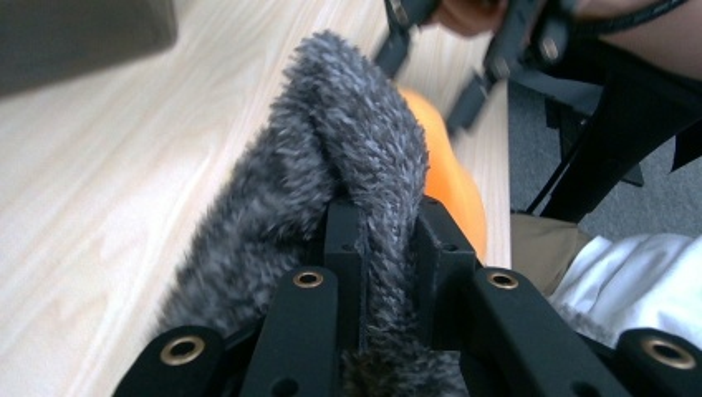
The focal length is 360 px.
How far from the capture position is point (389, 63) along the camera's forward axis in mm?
163

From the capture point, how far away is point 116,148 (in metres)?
0.25

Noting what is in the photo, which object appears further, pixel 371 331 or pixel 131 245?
pixel 131 245

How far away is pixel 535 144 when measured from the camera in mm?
1327

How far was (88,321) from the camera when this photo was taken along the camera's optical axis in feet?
0.62

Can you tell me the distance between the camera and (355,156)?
0.09 meters

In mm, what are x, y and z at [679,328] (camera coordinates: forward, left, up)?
(264, -242, -96)

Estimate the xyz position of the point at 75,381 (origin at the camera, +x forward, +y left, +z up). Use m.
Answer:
(0.174, 0.134, -0.089)

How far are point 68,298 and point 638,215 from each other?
1.52 metres

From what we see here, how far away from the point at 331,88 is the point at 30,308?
8.17 inches

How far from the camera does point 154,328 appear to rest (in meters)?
0.19

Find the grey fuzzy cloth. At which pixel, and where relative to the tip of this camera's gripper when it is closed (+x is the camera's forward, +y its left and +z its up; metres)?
(331, 166), offset (-0.013, 0.015, 0.017)

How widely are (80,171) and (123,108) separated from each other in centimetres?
6.0

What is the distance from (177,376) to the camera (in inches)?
2.03

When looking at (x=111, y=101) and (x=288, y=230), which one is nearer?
(x=288, y=230)

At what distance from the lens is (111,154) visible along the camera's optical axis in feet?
0.80

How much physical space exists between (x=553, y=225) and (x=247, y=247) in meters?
0.39

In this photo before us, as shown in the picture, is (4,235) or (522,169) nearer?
(4,235)
